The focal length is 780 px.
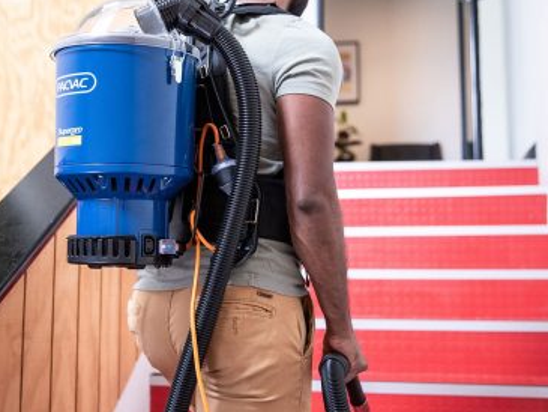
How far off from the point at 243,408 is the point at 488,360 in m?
1.40

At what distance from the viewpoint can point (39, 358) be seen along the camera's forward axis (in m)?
1.65

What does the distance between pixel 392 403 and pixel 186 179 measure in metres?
1.27

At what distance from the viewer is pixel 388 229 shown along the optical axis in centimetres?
281

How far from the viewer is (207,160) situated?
43.3 inches

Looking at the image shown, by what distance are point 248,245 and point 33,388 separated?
79 cm

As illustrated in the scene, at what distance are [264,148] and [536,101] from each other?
8.48ft

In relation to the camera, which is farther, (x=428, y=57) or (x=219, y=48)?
(x=428, y=57)

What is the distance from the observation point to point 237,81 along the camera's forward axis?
104cm

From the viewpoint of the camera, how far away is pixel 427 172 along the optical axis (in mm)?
3188

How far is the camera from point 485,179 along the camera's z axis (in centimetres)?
321

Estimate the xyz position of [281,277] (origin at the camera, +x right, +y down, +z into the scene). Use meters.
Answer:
(0.01, 0.10, 1.12)

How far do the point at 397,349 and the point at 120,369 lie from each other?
2.68 ft

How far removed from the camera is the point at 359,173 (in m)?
3.21

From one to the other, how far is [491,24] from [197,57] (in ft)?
14.0

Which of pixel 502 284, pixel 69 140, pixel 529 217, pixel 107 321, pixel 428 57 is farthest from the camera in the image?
pixel 428 57

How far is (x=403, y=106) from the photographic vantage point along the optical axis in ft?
22.3

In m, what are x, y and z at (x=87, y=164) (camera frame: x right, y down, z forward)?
(-0.24, -0.05, 1.00)

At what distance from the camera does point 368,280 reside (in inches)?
102

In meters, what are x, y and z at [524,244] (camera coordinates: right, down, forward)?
(0.87, 0.13, 2.76)

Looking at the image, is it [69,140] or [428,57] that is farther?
[428,57]

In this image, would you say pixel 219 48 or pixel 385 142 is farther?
pixel 385 142

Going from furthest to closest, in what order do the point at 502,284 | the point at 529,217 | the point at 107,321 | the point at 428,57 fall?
1. the point at 428,57
2. the point at 529,217
3. the point at 502,284
4. the point at 107,321
